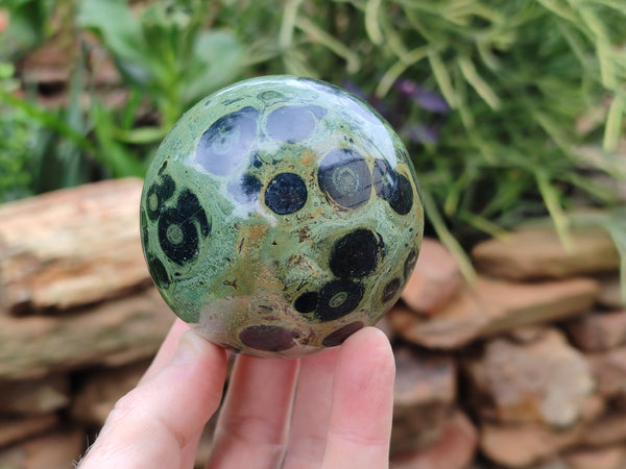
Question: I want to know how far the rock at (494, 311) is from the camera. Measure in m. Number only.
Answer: 0.874

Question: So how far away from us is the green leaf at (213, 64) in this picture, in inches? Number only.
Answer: 37.6

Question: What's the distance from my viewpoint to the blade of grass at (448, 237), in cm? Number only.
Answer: 88.1

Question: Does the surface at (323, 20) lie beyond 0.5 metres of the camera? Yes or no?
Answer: Yes

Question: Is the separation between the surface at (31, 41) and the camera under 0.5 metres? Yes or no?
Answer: No

